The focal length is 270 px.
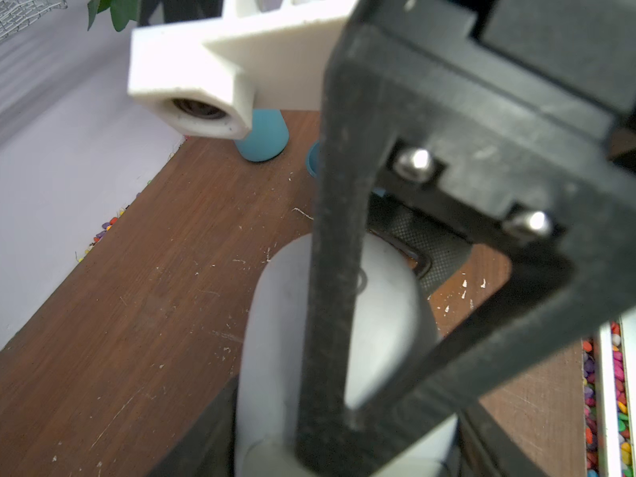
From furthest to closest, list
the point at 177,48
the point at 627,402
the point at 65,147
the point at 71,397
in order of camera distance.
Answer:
the point at 65,147 > the point at 71,397 > the point at 627,402 > the point at 177,48

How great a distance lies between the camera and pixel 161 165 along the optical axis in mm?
588

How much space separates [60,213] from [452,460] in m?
0.615

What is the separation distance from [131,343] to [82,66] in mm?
417

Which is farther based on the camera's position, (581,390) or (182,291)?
(182,291)

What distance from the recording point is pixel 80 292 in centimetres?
44.2

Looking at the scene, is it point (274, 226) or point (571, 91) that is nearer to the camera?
point (571, 91)

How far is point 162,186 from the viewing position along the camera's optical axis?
53.1 centimetres

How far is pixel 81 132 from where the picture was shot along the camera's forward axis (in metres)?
0.469

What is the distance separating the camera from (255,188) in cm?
47.1

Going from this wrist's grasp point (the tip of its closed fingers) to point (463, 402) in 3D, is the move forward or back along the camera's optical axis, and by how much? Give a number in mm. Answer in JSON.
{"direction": "back", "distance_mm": 51}

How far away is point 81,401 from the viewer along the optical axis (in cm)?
34.9

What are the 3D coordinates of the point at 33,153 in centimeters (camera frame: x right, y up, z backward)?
(-42.5, 12.0, -42.7)

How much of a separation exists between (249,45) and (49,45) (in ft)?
1.858

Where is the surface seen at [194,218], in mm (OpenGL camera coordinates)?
(-206, 32, -467)

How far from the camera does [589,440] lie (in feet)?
0.736

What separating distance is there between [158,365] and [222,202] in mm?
241

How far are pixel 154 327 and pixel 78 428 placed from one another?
0.121 m

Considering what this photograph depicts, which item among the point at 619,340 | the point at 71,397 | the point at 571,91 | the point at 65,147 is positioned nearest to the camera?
the point at 571,91

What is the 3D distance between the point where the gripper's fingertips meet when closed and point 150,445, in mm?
321

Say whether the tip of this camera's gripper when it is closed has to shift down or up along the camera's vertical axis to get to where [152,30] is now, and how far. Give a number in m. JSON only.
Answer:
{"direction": "up", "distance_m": 0.100}

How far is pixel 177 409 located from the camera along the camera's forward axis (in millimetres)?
316

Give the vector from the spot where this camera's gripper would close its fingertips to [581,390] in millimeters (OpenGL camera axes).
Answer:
(240, -84, -140)

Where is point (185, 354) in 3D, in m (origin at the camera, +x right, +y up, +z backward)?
(-0.164, -0.136, -0.348)

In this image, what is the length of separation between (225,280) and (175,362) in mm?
109

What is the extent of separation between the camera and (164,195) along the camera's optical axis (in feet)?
1.694

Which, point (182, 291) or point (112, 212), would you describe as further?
point (112, 212)
